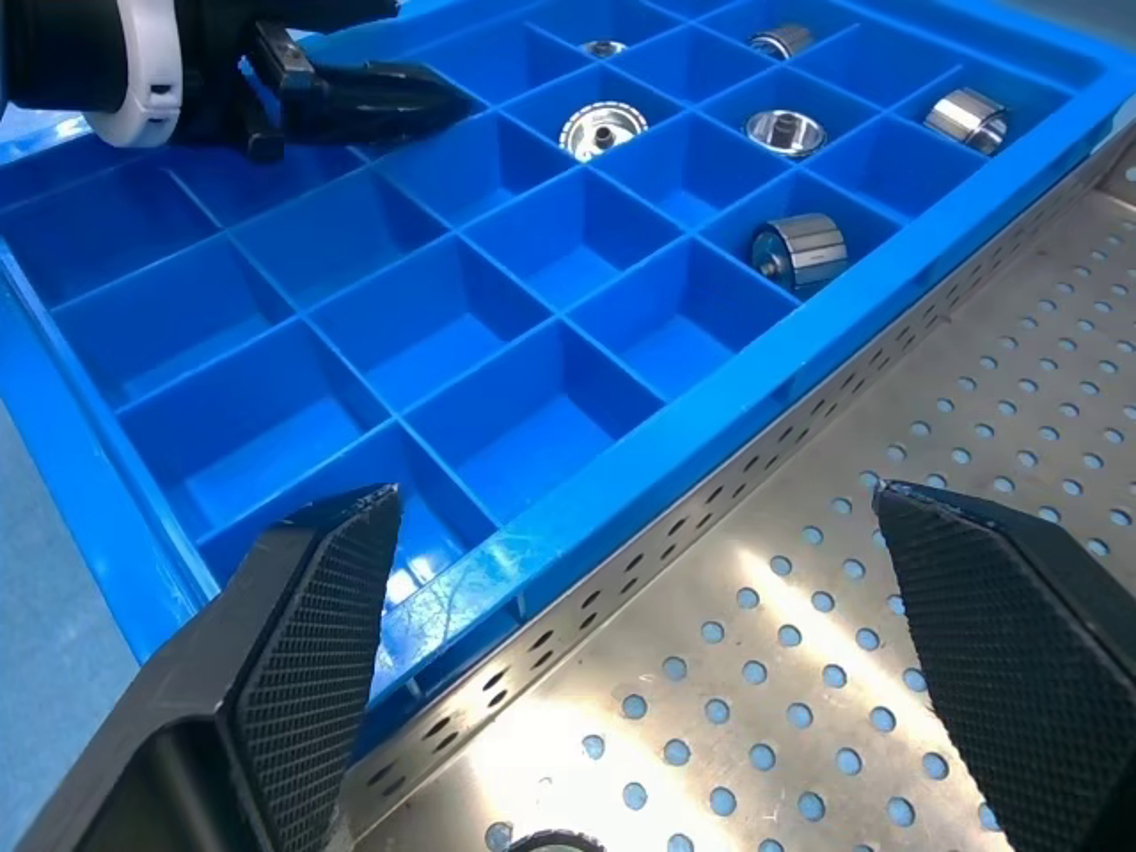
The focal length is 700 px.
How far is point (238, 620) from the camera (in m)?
0.065
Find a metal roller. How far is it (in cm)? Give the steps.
Location: (964, 116)
Opposite edges: (938, 102), (1005, 135)
Size in pixels = sqrt((1005 - 938)^2 + (135 - 102)^2) = 75 px
Physical size ≈ 2.9 cm
Depth = focal length * physical size / size in pixels = 700 * 2.9 / 75 = 27.1 cm
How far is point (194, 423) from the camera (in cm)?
21.0
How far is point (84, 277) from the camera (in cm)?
25.8
